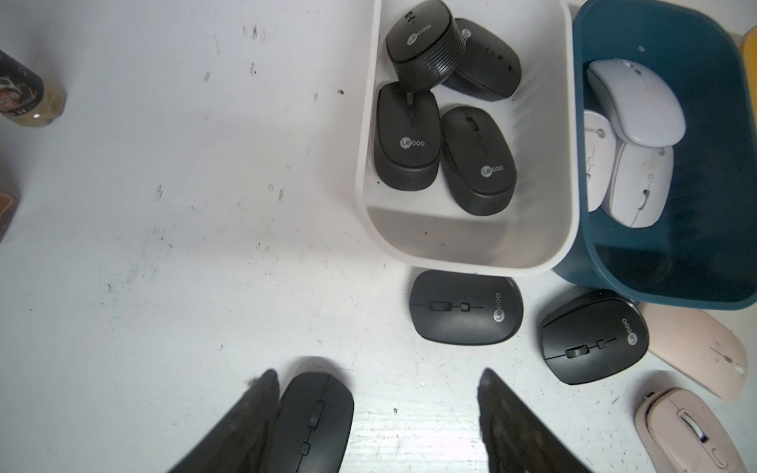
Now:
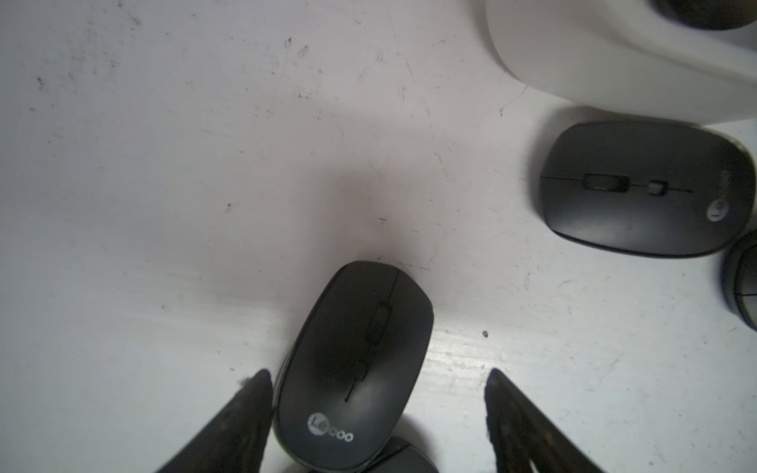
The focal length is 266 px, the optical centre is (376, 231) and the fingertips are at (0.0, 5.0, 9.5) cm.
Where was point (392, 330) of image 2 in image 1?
[325, 417]
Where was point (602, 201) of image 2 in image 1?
[442, 316]
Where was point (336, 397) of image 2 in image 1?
[290, 469]
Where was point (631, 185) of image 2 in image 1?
[452, 306]
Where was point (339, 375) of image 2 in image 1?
[291, 453]
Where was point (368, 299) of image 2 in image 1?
[308, 399]
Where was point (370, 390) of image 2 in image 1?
[312, 461]
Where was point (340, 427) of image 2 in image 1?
out of view
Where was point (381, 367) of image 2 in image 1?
[319, 445]
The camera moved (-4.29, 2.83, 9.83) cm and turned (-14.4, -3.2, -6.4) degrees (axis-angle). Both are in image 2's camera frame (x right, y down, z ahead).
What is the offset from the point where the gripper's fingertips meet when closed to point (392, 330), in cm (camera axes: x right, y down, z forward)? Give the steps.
Match in image 1: (325, 417)
Lens distortion: small
With the camera's turn undone = (325, 417) rotated by (14.4, 3.2, 6.4) degrees = (331, 325)
Disparity in x = 331 - 392 = -61 px
Pixels from centre = 331 - 376 = -45 px
Depth = (focal length × move right - pixels from centre × move ahead) / disparity = (266 × (-4.29) - (-45) × 9.83) / (-61) = (-1141.14 - (-442.35)) / (-61) = -698.79 / (-61) = 11.5 cm
Right of the camera ≈ 0.7 cm
Down from the camera ≈ 4.0 cm
Offset = (right, down, depth) - fingertips = (0.7, 4.0, 11.5) - (0.0, 5.0, 9.5) = (0.7, -1.0, 2.0) cm
Between the fingers? no
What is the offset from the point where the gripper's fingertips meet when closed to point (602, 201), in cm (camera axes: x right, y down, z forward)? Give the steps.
Match in image 1: (442, 316)
Lens distortion: small
With the camera's turn undone = (442, 316) rotated by (14.4, 3.2, 6.4) degrees = (448, 255)
Disparity in x = 448 - 602 = -154 px
Pixels from centre = 448 - 376 = 72 px
Depth = (focal length × move right - pixels from centre × move ahead) / disparity = (266 × (-4.29) - 72 × 9.83) / (-154) = (-1141.14 - 707.76) / (-154) = -1848.9 / (-154) = 12.0 cm
Right of the camera ≈ 10.2 cm
Down from the camera ≈ -1.2 cm
Offset = (right, down, depth) - fingertips = (10.2, -1.2, 12.0) - (0.0, 5.0, 9.5) = (10.2, -6.2, 2.5) cm
Between the fingers? no
